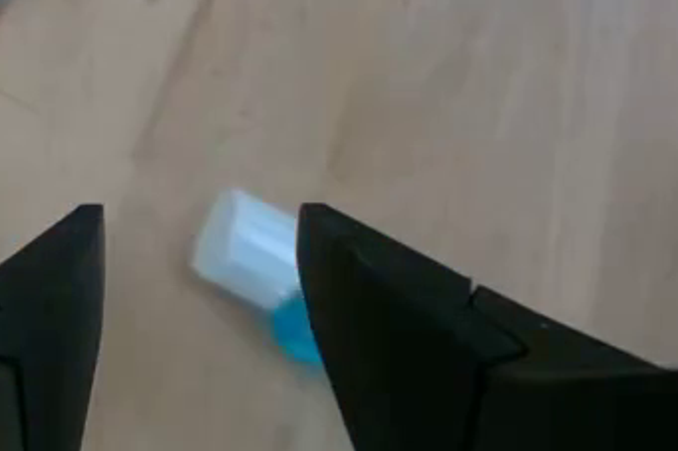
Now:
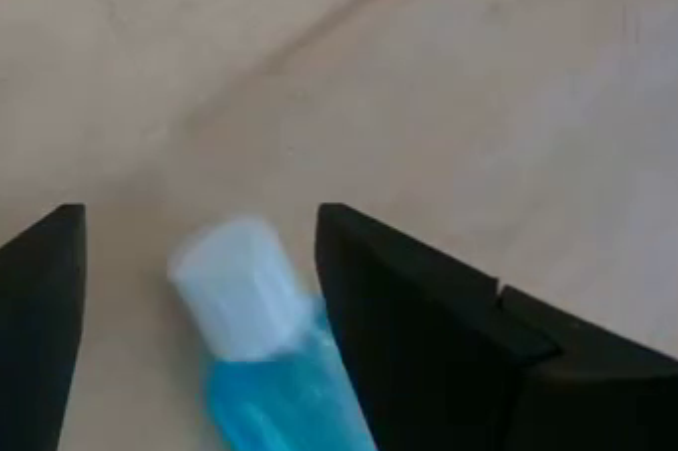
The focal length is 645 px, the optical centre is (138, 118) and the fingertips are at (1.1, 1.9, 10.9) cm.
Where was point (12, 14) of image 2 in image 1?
out of view
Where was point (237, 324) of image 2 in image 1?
[262, 274]
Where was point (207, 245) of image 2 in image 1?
[210, 227]
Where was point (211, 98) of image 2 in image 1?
[150, 118]
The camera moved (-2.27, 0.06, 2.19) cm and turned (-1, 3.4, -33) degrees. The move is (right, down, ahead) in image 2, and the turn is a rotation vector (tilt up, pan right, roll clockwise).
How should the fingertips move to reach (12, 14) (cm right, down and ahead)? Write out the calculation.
In image 1: out of view, so can't triangulate
Depth ≈ 12.6 cm
Right of the camera = (x - centre x) · depth / focal length = (12 - 138) · 12.6 / 645 = -2.5 cm
Down from the camera = (y - centre y) · depth / focal length = (14 - 118) · 12.6 / 645 = -2.0 cm
From the fingertips = (right, down, depth) - fingertips = (-2.5, -2.0, 12.6) - (1.1, 1.9, 10.9) = (-3.6, -3.9, 1.7) cm
If I closed now, would that point be between the fingertips? no
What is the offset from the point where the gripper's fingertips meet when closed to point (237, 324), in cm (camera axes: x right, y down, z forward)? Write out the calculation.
In image 1: (262, 274)
Lens distortion: small
With the camera's turn undone = (262, 274) rotated by (1, -3.4, 33) degrees = (124, 293)
Shift in x = 124 - 237 = -113 px
Pixels from centre = 124 - 138 = -14 px
Depth = (focal length · move right - pixels from centre · move ahead) / shift = (645 · (-2.27) - (-14) · 2.19) / (-113) = (-1464.15 - (-30.66)) / (-113) = -1433.49 / (-113) = 12.7 cm
Right of the camera = (x - centre x) · depth / focal length = (237 - 138) · 12.7 / 645 = 1.9 cm
Down from the camera = (y - centre y) · depth / focal length = (324 - 118) · 12.7 / 645 = 4.1 cm
From the fingertips = (right, down, depth) - fingertips = (1.9, 4.1, 12.7) - (1.1, 1.9, 10.9) = (0.8, 2.2, 1.8) cm
If I closed now, would that point be between the fingertips? no
